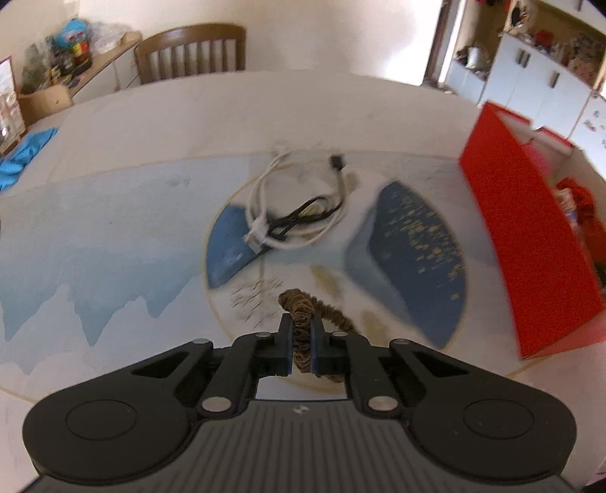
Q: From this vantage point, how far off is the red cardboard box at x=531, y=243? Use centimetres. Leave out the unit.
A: 18.9
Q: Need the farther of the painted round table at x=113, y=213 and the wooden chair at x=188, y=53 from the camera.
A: wooden chair
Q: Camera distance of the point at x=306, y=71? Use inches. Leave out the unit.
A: 19.0
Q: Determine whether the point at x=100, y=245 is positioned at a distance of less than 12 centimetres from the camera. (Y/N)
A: N
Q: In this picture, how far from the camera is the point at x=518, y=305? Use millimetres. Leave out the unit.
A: 203
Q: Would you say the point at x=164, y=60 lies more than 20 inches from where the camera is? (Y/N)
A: Y
